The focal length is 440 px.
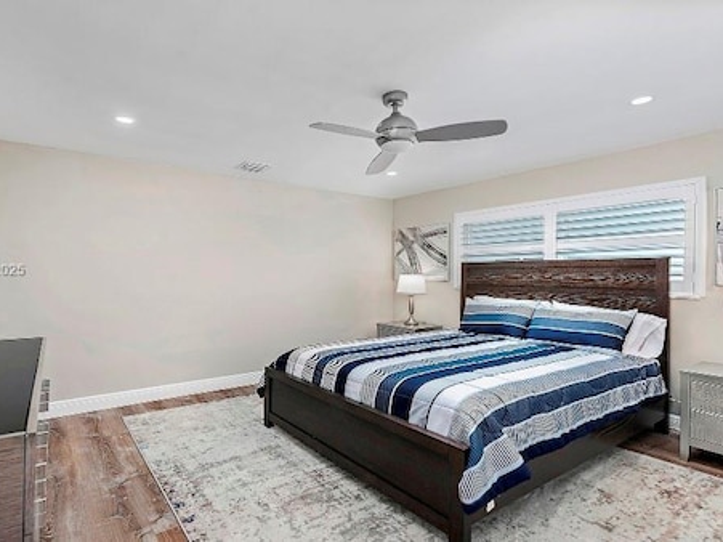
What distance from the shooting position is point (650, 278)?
3922mm

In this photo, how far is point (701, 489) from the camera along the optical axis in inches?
112

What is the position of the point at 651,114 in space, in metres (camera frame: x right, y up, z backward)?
(2.01, 1.09, -3.24)

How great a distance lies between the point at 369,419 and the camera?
2.59m

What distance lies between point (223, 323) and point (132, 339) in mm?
956

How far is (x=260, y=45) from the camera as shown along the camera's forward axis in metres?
2.13

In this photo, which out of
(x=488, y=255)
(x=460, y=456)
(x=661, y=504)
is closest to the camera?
(x=460, y=456)

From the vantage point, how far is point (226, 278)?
4799 millimetres

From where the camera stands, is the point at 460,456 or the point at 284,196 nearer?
the point at 460,456

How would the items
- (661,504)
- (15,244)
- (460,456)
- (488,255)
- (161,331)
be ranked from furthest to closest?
(488,255) > (161,331) > (15,244) > (661,504) > (460,456)

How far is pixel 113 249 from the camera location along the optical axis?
4.04 metres

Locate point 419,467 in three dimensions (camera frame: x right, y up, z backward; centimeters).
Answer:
(29, -102, -231)

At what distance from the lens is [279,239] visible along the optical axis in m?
5.25

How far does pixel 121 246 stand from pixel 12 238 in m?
0.86

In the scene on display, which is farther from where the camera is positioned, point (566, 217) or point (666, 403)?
point (566, 217)

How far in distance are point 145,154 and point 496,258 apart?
3.84 meters

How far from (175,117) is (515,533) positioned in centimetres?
331

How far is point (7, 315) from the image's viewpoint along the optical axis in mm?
3504

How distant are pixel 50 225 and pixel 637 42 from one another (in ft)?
14.5

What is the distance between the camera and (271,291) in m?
5.18

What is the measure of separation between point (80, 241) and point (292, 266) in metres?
2.30

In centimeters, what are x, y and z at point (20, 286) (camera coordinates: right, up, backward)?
(-294, -13, -356)

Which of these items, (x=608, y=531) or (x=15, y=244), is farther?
(x=15, y=244)
